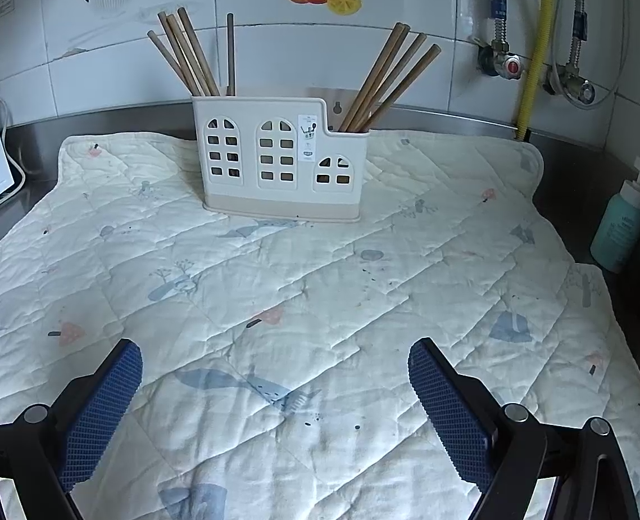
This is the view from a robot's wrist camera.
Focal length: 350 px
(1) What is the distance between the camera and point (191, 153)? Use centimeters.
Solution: 45.1 centimeters
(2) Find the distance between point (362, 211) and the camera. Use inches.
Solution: 16.6 inches
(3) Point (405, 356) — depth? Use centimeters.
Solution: 25.2 centimeters
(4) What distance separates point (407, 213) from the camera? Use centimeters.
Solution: 42.5 centimeters
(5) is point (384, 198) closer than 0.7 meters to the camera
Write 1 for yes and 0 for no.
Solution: 1
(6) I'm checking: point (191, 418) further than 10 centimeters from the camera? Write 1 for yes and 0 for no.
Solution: 1
